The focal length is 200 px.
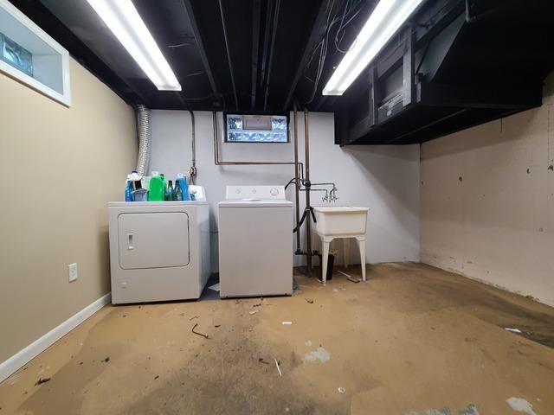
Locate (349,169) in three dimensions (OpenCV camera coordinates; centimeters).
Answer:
(98, -52, 268)

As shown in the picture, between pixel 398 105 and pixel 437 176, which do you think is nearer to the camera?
pixel 398 105

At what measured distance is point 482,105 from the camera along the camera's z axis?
1.54 meters

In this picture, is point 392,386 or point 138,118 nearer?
point 392,386

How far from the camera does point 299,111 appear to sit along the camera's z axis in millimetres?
2574

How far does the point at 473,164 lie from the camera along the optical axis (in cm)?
212

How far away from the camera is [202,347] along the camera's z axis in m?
1.19

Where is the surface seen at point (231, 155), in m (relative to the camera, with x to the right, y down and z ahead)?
(-0.58, -0.67, 2.52)

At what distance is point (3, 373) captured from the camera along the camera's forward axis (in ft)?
3.20

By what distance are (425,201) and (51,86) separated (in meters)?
3.86

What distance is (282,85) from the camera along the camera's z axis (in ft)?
7.00

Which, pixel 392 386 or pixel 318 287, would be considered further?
pixel 318 287

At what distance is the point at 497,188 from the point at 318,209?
172cm

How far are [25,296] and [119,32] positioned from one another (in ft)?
5.39

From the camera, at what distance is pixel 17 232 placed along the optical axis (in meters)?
1.07

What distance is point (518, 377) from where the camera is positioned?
3.09ft

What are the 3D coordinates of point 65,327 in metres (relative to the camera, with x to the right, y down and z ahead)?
(-1.42, 0.80, 1.32)

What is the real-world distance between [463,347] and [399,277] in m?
1.11

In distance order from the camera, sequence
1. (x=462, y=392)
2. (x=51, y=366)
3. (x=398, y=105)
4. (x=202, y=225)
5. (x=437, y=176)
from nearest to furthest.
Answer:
(x=462, y=392), (x=51, y=366), (x=398, y=105), (x=202, y=225), (x=437, y=176)

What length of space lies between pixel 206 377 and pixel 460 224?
9.34ft

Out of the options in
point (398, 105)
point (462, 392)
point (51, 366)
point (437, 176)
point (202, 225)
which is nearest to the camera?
point (462, 392)

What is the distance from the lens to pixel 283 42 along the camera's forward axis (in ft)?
5.16

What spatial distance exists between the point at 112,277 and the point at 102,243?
12.1 inches
